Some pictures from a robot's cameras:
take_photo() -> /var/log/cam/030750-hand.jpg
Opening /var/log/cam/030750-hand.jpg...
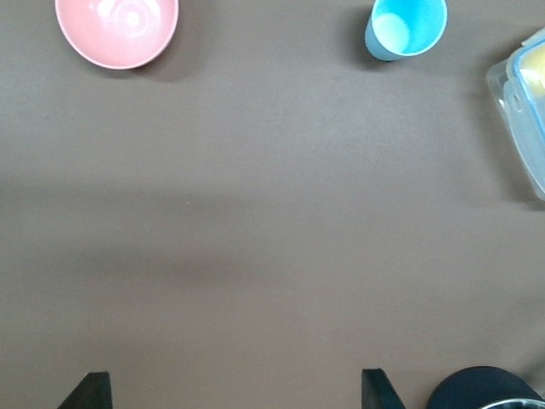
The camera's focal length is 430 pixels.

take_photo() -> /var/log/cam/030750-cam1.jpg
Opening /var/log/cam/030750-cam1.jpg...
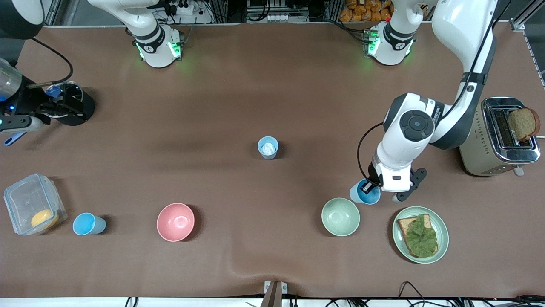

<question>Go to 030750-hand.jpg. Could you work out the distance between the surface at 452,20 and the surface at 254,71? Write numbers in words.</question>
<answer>twenty-five centimetres</answer>
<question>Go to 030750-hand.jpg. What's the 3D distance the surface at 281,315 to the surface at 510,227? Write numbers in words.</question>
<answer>thirty-three centimetres</answer>
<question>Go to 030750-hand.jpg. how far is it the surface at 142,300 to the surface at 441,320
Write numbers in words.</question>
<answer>forty-one centimetres</answer>
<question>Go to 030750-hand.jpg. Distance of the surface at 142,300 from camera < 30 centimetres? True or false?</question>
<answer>false</answer>
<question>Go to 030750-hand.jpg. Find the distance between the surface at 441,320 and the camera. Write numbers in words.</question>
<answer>fifty-eight centimetres</answer>
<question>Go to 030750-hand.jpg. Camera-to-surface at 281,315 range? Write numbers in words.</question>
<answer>fifty-eight centimetres</answer>
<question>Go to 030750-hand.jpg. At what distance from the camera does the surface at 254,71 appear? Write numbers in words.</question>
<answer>fifty-three centimetres</answer>
